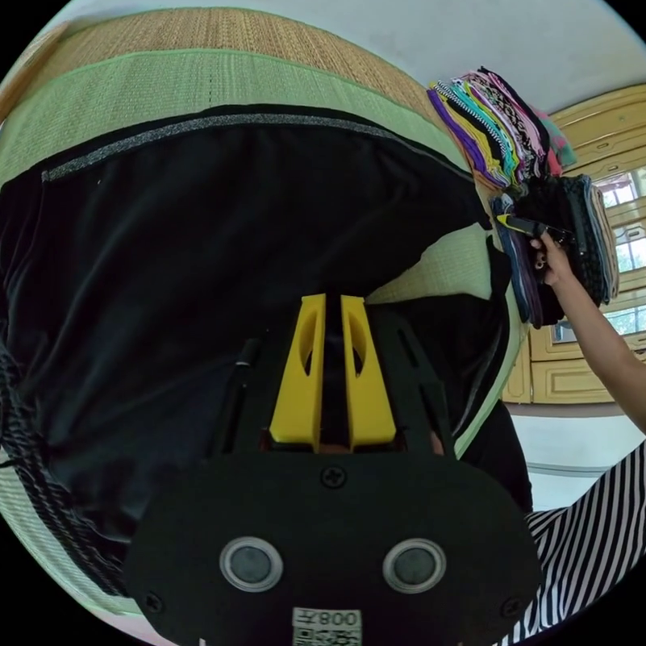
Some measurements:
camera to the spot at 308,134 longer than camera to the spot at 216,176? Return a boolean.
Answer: True
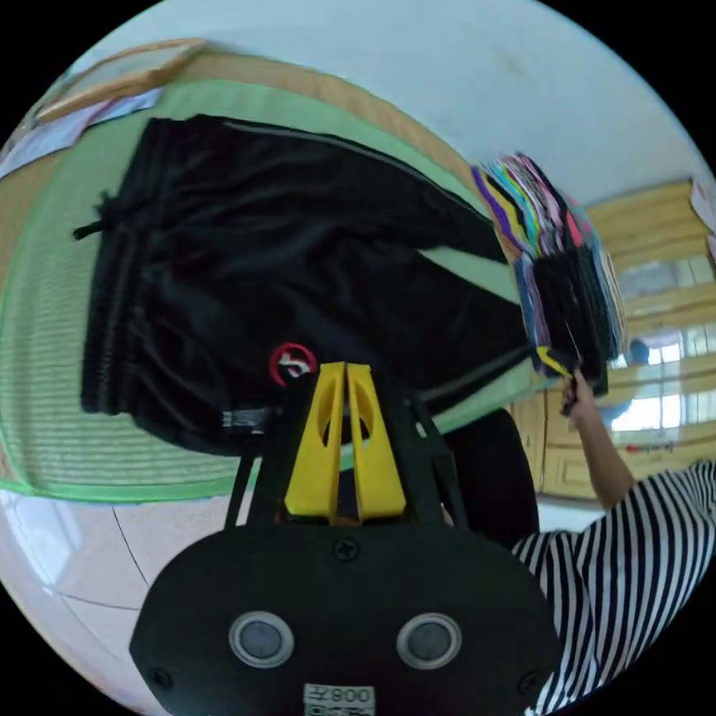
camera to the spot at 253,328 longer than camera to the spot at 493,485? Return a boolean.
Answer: False
